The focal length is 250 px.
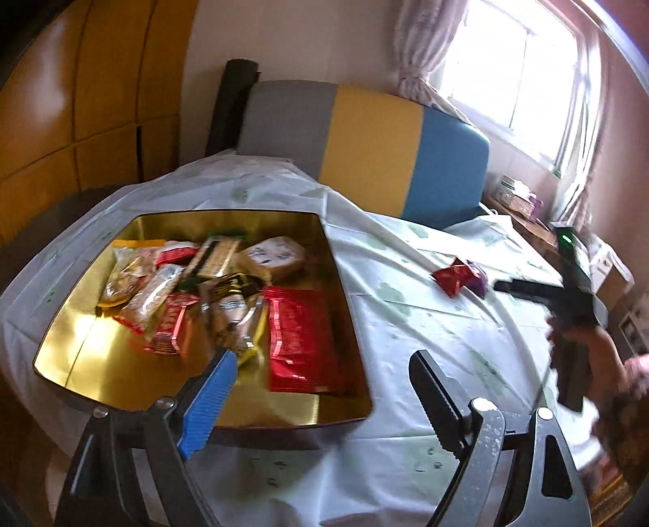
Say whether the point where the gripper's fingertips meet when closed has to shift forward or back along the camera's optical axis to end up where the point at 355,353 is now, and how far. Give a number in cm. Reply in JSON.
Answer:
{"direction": "forward", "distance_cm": 4.8}

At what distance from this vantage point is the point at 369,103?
0.80 metres

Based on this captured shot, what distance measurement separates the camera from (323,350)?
8.23 inches

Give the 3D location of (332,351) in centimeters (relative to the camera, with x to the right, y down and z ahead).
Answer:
(0.9, 5.9, 21.1)

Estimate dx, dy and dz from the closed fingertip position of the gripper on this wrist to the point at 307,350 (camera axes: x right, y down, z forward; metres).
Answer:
(-0.011, 0.021, 0.075)

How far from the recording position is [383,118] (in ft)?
2.69

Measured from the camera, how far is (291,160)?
0.85 metres

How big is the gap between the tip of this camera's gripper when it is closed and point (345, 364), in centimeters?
7.9

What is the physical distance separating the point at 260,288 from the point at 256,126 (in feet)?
3.10

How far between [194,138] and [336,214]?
4.007 feet

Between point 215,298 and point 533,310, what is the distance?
1.774 ft

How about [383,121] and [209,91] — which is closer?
[383,121]

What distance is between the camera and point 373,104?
2.630 feet

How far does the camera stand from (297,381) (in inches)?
7.36

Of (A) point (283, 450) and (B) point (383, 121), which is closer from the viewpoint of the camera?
(A) point (283, 450)

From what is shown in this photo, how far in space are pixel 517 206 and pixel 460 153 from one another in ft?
1.55

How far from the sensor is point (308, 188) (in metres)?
0.51

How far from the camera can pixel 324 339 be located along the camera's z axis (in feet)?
0.72

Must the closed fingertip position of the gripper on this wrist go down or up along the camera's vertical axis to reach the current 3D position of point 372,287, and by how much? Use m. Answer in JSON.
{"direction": "up", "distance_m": 0.030}

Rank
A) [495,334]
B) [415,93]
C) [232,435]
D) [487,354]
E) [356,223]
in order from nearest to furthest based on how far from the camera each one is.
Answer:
[232,435] < [487,354] < [495,334] < [356,223] < [415,93]

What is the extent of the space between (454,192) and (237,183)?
89.9 cm

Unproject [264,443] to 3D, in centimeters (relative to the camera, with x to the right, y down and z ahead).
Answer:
(-3.6, 10.2, 13.3)

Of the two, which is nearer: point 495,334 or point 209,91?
point 495,334

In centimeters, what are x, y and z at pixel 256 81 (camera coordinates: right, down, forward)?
(-30.6, -96.5, 86.6)

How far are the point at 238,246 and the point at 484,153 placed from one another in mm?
1145

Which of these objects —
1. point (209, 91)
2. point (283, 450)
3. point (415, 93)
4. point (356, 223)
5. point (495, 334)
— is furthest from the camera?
point (209, 91)

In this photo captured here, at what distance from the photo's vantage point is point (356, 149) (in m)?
0.88
